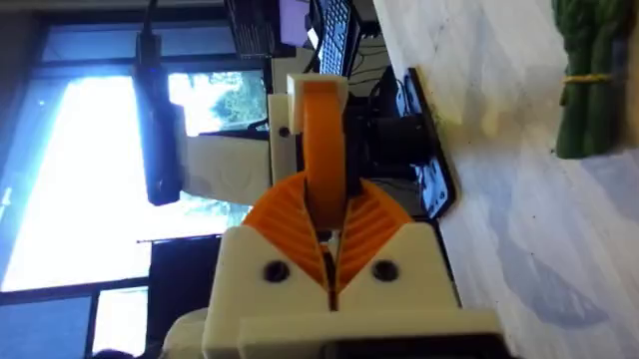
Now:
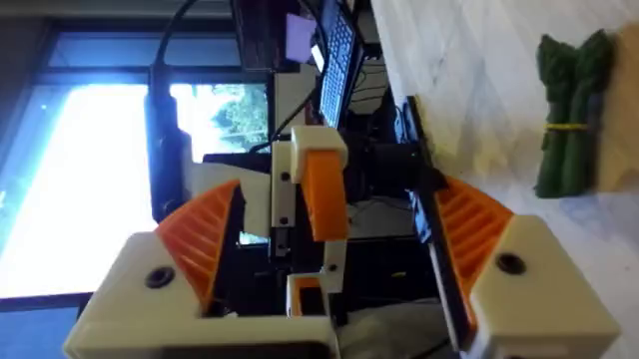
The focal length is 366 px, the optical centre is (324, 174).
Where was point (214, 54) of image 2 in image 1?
[208, 42]
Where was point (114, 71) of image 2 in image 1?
[106, 63]
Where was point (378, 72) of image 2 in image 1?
[376, 53]
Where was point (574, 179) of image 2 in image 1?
[598, 137]
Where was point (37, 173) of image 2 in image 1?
[38, 170]
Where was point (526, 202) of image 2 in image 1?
[543, 166]
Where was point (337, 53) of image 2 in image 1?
[333, 32]
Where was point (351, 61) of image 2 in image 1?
[348, 39]
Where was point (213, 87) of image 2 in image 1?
[209, 76]
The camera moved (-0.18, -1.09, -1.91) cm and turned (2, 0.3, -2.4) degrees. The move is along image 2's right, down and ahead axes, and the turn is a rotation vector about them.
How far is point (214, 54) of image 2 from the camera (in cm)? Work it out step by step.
In image 1: (208, 42)
Lens distortion: small
With the camera's turn undone = (208, 42) rotated by (-2, -0.3, 2.4) degrees = (213, 51)
Shift in y = 51 - 54 = -3 px, too small to triangulate
Depth ≈ 266.5 cm
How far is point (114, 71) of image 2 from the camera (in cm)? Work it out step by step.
In image 1: (106, 63)
Lens distortion: small
With the camera's turn undone = (106, 63) rotated by (-2, -0.3, 2.4) degrees = (110, 68)
Shift in x = 110 - 114 = -4 px, too small to triangulate
Depth ≈ 250.5 cm
